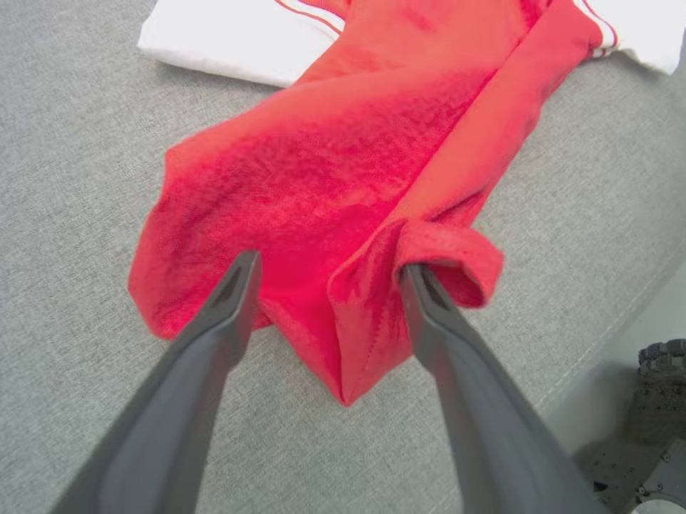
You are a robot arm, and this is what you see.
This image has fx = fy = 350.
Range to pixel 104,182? 16.4 centimetres.
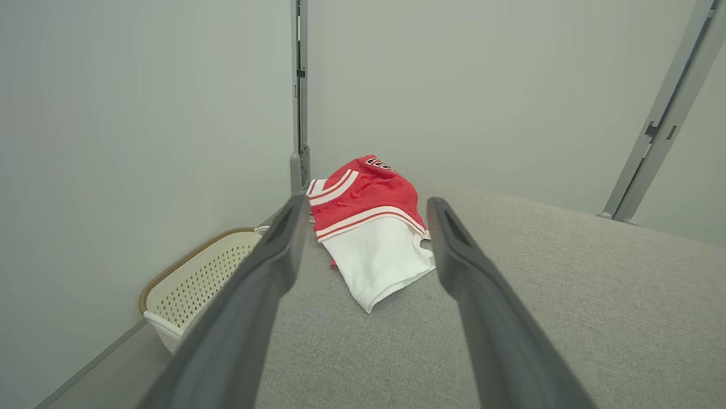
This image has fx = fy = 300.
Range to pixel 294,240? 8.5 centimetres.
